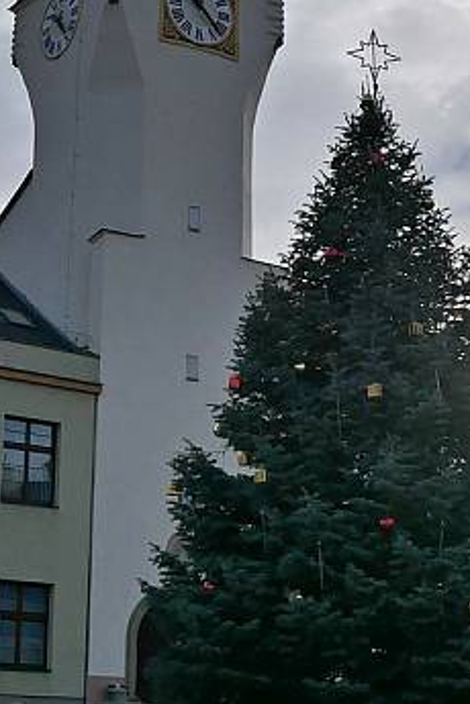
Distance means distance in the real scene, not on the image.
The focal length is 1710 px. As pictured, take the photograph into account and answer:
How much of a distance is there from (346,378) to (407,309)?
104 centimetres

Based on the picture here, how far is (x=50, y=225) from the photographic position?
4105 cm

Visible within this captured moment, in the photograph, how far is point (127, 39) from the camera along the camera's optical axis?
131 ft

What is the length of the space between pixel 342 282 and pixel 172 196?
20421 mm

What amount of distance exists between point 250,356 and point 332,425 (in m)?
1.62

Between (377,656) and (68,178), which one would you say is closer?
(377,656)

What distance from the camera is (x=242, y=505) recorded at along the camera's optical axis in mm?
19042

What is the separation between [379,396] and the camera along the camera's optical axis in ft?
60.8

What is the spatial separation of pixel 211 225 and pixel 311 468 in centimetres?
2250

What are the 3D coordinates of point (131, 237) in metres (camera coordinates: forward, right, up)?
(38.97, -2.36, 2.61)

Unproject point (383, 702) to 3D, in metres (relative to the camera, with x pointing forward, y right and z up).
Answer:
(17.03, 1.45, -3.41)

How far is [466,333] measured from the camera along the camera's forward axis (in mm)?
19617

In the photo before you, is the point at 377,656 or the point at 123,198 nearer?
the point at 377,656

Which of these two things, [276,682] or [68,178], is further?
[68,178]

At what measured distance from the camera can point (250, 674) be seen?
57.6ft

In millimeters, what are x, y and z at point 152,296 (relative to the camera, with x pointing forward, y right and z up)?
(39036, -1889, 1263)

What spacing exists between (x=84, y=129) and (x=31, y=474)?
29.9 ft

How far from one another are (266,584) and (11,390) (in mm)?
18684

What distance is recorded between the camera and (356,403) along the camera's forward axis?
1890cm

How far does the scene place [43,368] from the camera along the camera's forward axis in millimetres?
36312

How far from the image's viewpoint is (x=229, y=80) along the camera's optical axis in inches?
1640
